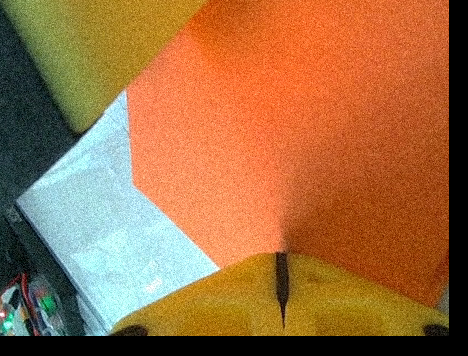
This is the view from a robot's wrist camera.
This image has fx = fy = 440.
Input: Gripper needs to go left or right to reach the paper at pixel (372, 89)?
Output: right
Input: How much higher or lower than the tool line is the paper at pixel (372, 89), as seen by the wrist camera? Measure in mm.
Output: up by 47 mm
